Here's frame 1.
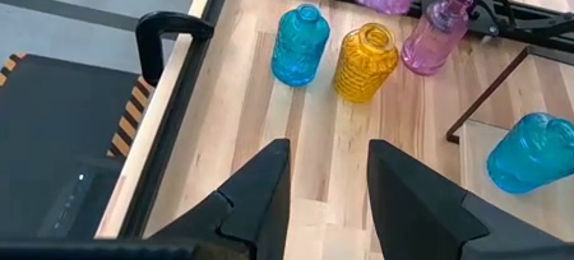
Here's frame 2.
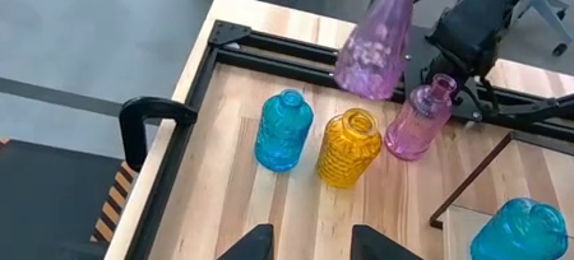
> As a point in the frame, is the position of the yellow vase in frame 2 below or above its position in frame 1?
Below
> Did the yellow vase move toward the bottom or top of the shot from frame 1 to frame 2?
Bottom
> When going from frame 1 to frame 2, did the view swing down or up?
Up
